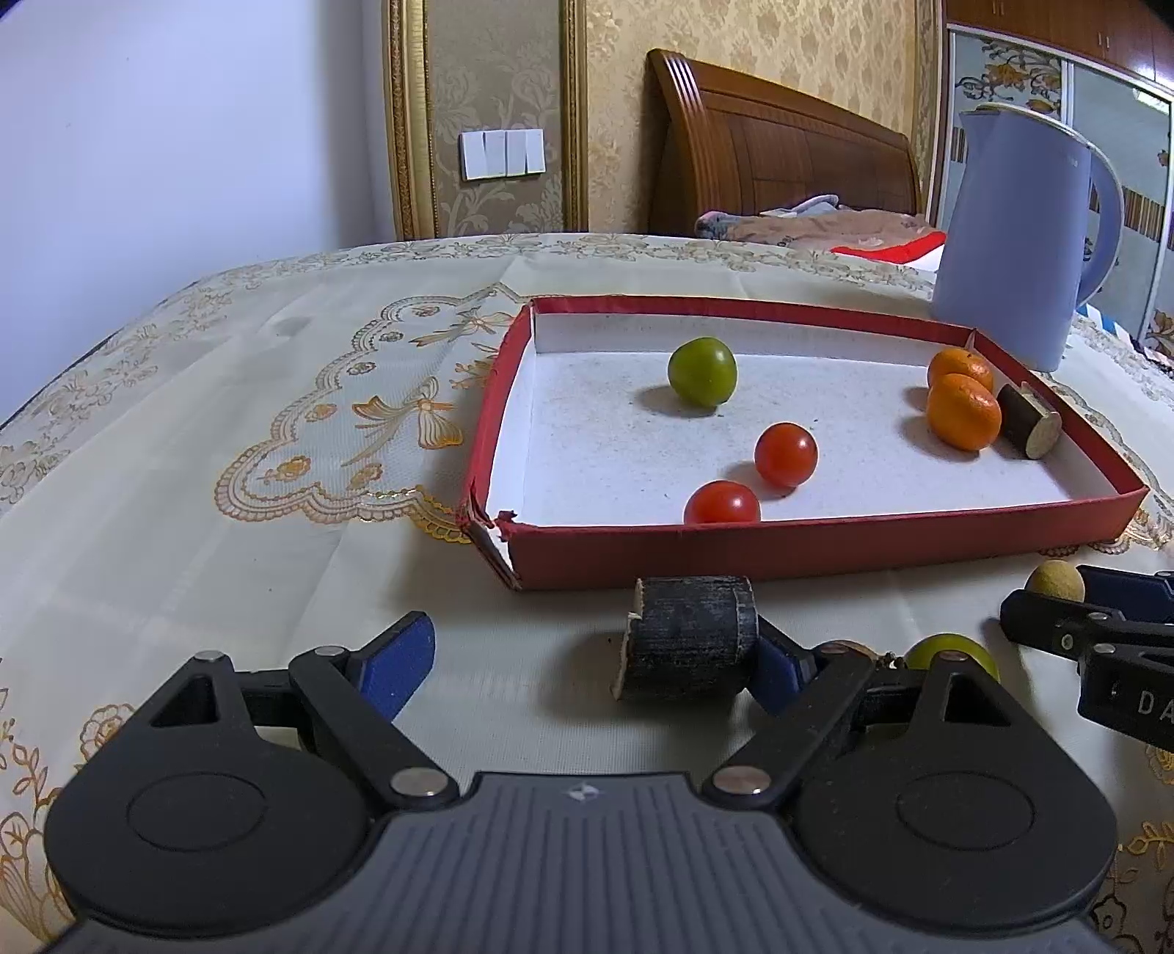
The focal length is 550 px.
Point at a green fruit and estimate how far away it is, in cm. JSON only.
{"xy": [703, 369], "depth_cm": 25.3}
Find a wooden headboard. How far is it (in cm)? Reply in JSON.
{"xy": [748, 144], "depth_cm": 115.6}
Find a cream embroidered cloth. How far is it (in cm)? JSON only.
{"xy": [185, 488], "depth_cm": 21.7}
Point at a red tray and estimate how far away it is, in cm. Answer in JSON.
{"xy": [588, 455], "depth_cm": 23.6}
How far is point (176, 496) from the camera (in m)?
0.213
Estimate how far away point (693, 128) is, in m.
1.020
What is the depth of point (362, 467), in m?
0.231
